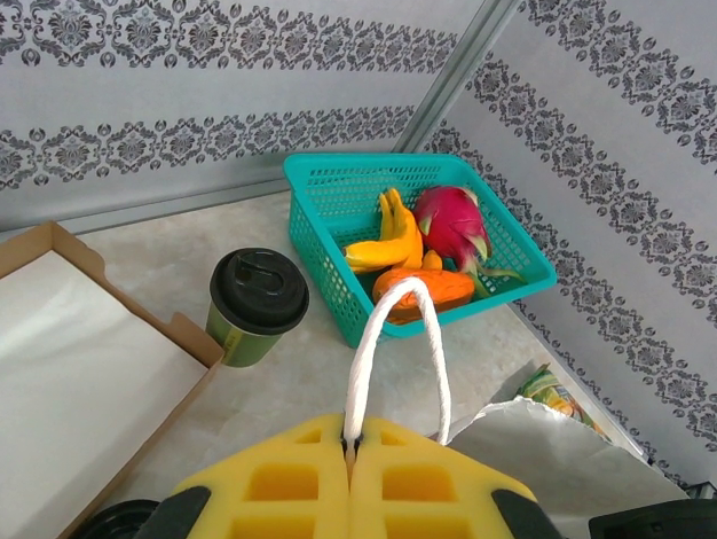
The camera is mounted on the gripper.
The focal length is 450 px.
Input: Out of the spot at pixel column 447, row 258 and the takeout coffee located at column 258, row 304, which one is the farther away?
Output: spot at pixel column 447, row 258
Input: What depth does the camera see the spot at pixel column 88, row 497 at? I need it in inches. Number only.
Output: 13.0
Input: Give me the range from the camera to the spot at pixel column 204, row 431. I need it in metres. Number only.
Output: 0.410
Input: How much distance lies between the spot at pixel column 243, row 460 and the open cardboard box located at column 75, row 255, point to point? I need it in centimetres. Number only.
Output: 43.6
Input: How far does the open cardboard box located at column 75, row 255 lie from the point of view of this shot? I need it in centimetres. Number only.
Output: 42.4
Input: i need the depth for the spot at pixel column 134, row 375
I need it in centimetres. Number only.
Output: 39.6
